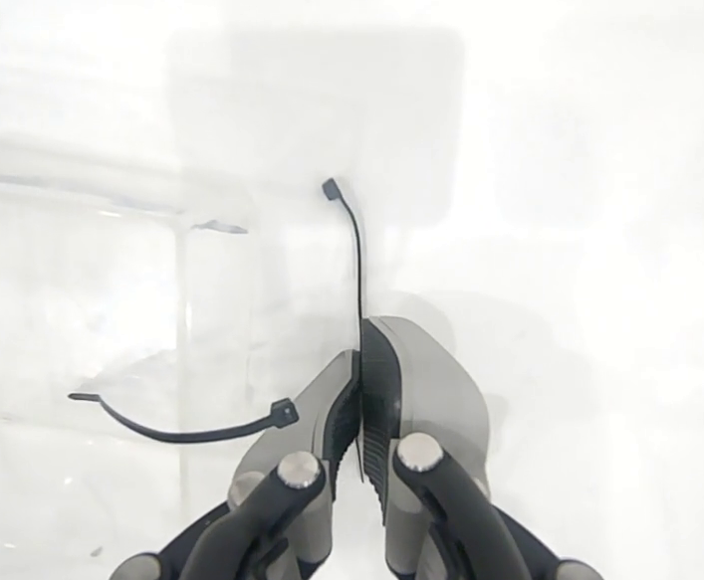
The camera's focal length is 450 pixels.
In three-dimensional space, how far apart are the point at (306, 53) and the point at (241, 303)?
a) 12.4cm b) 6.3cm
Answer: b)
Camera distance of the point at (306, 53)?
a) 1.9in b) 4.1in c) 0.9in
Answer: b)
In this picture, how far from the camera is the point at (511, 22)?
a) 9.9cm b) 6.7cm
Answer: a)
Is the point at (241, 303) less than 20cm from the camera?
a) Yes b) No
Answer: a)
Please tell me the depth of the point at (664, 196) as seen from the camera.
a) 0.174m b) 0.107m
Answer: b)
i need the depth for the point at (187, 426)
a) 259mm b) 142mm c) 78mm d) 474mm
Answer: b)
